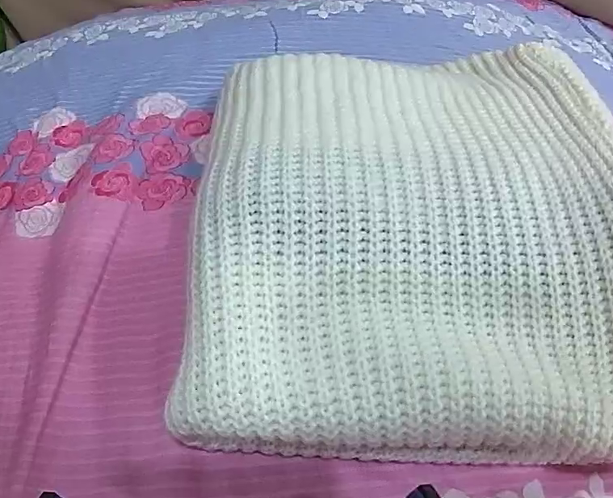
Seen from the camera, the spot at pixel [164, 361] lies at a depth of 20.8 centimetres.
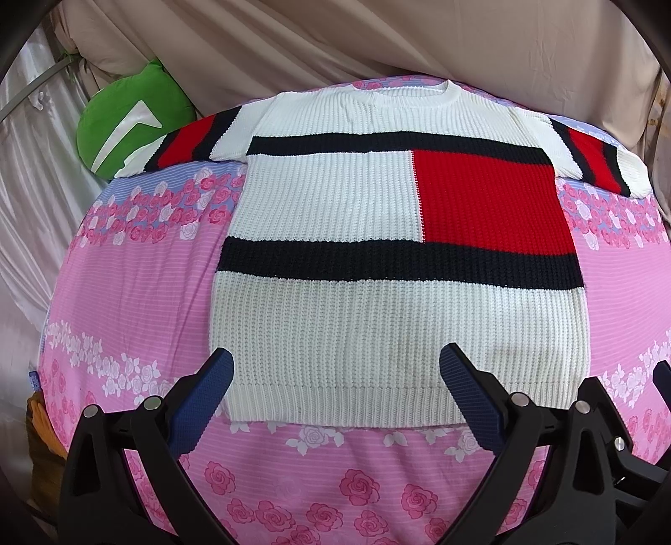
Seen from the camera, the spot at pixel [136, 157] lies at a depth of 43.5 centimetres.
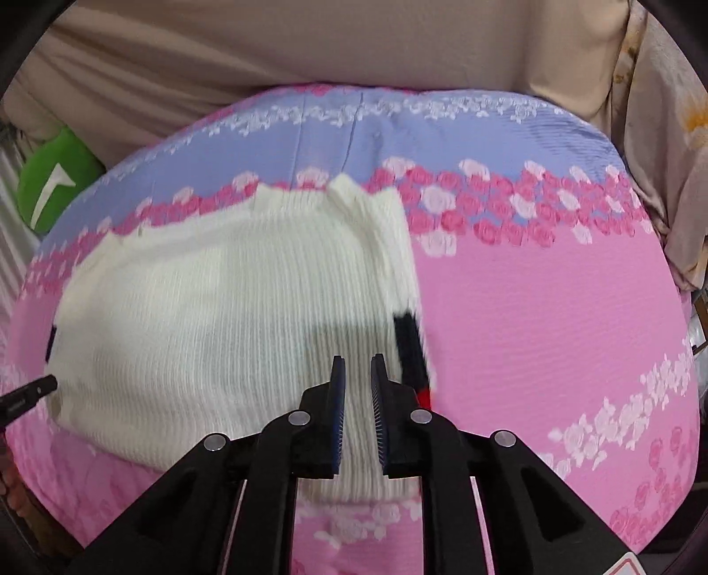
Seen from the camera, the spot at pixel [478, 311] lies at a depth of 21.2 centimetres.
